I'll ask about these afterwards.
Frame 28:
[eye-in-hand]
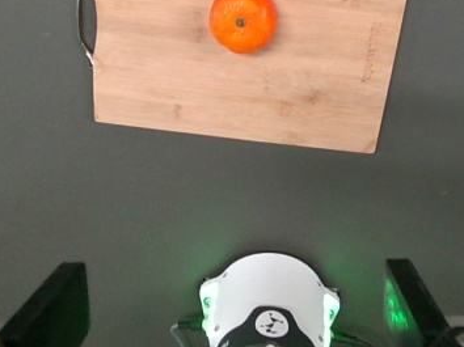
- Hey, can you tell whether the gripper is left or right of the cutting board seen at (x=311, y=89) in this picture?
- left
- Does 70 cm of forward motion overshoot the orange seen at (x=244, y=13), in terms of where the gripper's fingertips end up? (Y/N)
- Y
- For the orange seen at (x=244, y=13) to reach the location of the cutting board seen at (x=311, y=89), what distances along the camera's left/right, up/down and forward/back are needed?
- 7.1 cm right, then 7.1 cm down, then 8.4 cm forward
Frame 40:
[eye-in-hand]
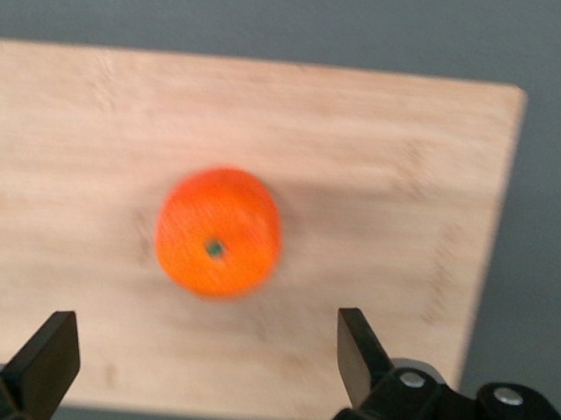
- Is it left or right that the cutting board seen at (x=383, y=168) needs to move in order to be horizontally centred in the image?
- left
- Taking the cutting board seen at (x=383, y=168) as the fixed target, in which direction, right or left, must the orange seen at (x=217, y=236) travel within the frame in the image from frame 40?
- right
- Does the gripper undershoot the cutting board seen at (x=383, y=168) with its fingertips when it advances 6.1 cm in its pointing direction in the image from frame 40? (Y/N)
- Y
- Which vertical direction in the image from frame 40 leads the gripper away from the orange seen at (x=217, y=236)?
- down
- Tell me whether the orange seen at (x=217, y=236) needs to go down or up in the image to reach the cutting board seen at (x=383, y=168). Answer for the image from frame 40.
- up
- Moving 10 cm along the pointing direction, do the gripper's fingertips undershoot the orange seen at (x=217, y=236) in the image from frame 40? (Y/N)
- N
